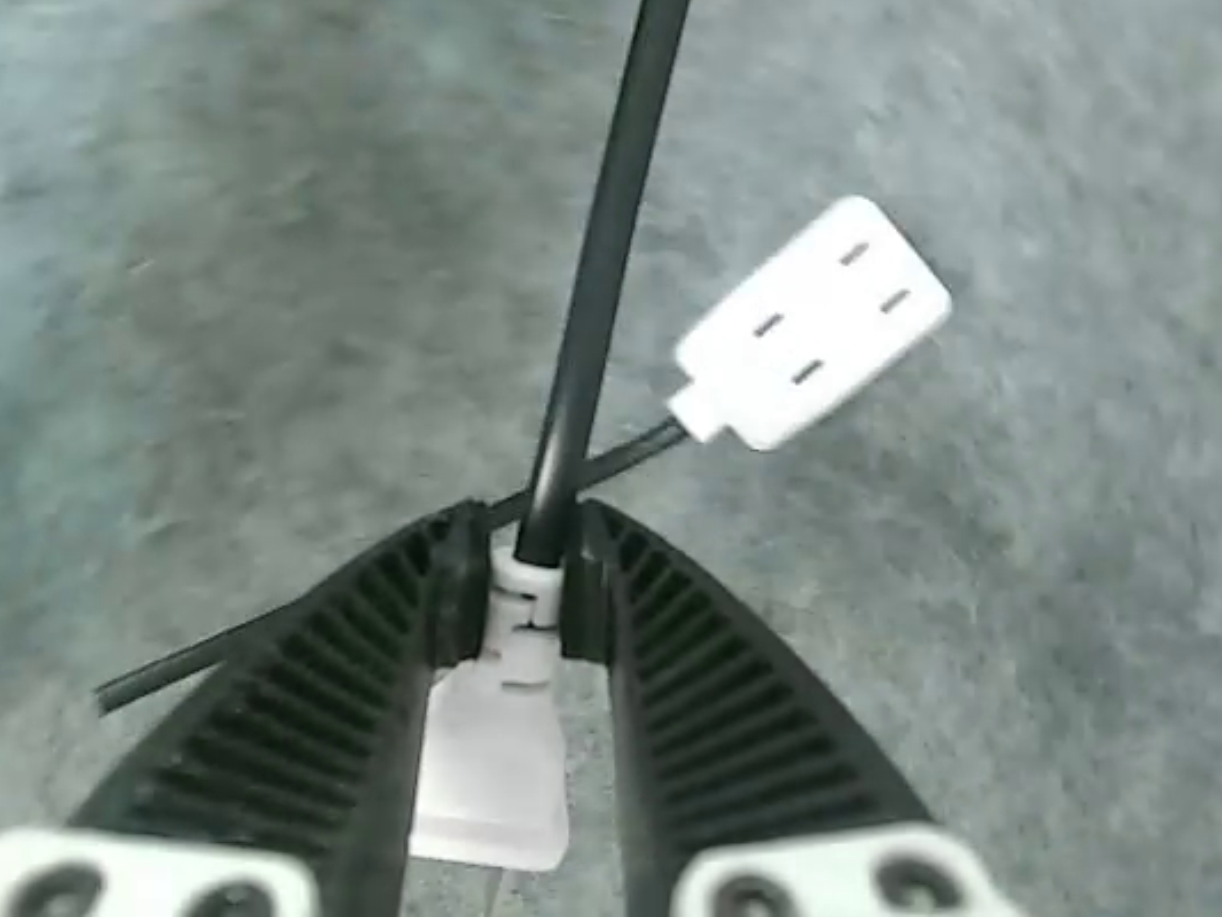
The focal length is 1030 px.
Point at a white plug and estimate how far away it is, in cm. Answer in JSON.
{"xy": [847, 296], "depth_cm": 20.1}
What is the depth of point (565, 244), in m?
0.221
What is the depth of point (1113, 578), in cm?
22.6
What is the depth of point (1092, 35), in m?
0.225
